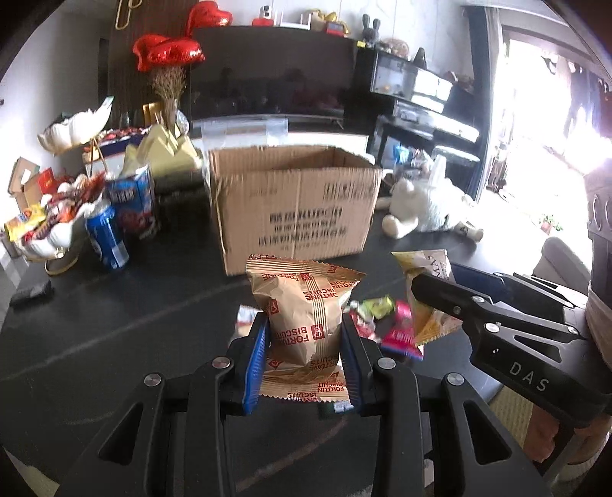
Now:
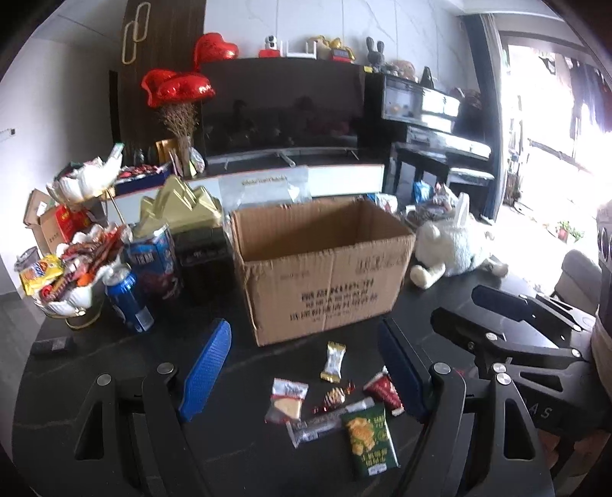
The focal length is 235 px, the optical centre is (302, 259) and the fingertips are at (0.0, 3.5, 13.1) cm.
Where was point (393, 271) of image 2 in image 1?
[361, 204]
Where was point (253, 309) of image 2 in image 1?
[222, 228]
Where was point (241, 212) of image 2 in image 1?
[220, 152]
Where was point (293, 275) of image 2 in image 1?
[261, 192]
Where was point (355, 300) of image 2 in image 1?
[324, 231]
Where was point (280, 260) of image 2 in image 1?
[250, 175]
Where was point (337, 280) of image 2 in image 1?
[305, 204]
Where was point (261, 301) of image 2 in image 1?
[230, 219]
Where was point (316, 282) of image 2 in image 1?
[284, 203]
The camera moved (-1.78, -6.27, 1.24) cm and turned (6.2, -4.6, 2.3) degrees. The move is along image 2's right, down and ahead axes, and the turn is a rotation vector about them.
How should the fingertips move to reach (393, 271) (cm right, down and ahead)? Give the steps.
Match in image 1: (361, 204)
Lens distortion: small
Corrected for the turn = (361, 204) rotated by (-6.2, 4.6, -2.3) degrees = (378, 227)
Disparity in y = 227 - 271 = -44 px
Pixels from centre = 227 - 259 = -32 px
Depth = (focal length × move down - pixels from centre × move ahead) / disparity = (235 × (-6.27) - (-32) × 1.24) / (-44) = (-1473.45 - (-39.68)) / (-44) = -1433.77 / (-44) = 32.6 cm
Right of the camera ≈ 13.2 cm
Down from the camera ≈ 1.7 cm
Offset = (right, down, depth) - fingertips = (13.2, 1.7, 32.6) - (0.0, 3.5, 13.1) = (13.2, -1.8, 19.5) cm
Between the fingers? no
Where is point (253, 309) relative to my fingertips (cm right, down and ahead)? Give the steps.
Match in image 1: (222, 228)
Lens distortion: small
Corrected for the turn = (222, 228) rotated by (-6.2, 4.6, -2.3) degrees = (242, 257)
Disparity in y = 257 - 309 = -52 px
Pixels from centre = 257 - 259 = -2 px
Depth = (focal length × move down - pixels from centre × move ahead) / disparity = (235 × (-6.27) - (-2) × 1.24) / (-52) = (-1473.45 - (-2.48)) / (-52) = -1470.97 / (-52) = 28.3 cm
Right of the camera ≈ -6.2 cm
Down from the camera ≈ 6.2 cm
Offset = (right, down, depth) - fingertips = (-6.2, 6.2, 28.3) - (0.0, 3.5, 13.1) = (-6.2, 2.7, 15.2) cm
Between the fingers? no
